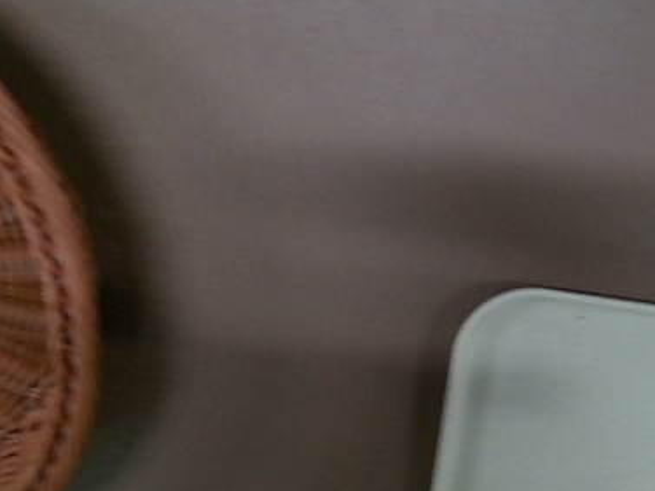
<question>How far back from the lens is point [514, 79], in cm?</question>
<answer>~27.0 cm.</answer>
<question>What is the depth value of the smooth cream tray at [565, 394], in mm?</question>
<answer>~294 mm.</answer>
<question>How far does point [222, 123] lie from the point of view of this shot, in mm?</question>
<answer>~299 mm.</answer>
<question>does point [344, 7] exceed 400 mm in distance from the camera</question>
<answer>No.</answer>
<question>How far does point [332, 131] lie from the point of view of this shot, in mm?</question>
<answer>~291 mm.</answer>
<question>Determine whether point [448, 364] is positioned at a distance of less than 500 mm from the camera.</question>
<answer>Yes.</answer>
